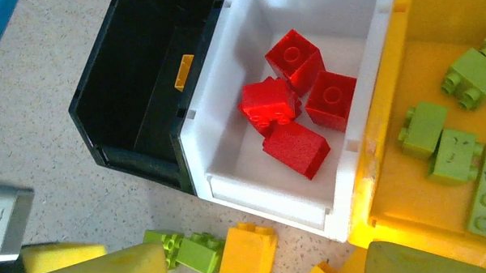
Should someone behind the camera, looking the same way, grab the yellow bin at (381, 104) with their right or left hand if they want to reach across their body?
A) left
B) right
A
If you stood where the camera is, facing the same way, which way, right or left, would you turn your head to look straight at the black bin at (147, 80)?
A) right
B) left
B
